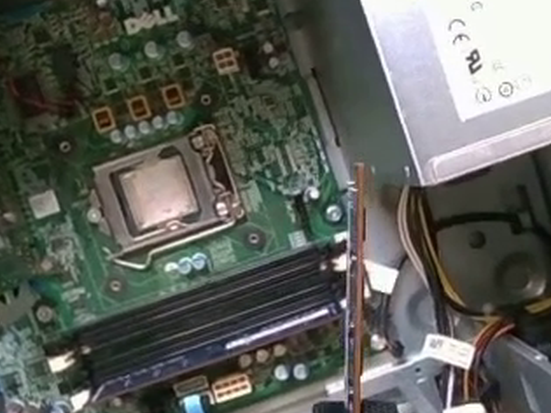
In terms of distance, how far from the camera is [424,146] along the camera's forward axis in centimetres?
21.7

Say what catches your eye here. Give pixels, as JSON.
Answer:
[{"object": "ram", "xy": [359, 296]}]

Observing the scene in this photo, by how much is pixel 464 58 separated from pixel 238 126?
0.16 m

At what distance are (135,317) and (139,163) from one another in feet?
0.26

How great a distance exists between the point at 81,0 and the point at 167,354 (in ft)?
0.60

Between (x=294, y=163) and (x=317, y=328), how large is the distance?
0.284 ft

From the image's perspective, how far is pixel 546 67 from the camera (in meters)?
0.22

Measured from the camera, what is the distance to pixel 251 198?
35.9cm

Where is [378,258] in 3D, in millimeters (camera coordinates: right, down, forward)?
(55, 27, 366)

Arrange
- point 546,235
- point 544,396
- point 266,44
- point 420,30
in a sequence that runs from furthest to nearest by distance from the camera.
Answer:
point 546,235 > point 266,44 > point 544,396 > point 420,30

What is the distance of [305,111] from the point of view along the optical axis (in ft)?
1.17

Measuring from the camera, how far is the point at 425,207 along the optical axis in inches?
13.95

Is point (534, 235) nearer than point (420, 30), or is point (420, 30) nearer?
point (420, 30)

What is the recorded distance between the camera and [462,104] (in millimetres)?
216

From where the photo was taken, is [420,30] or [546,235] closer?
[420,30]

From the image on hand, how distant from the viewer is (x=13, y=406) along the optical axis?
1.158ft

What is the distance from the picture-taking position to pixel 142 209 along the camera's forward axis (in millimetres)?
352

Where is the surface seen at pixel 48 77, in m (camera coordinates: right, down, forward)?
(-0.114, -0.065, 0.351)
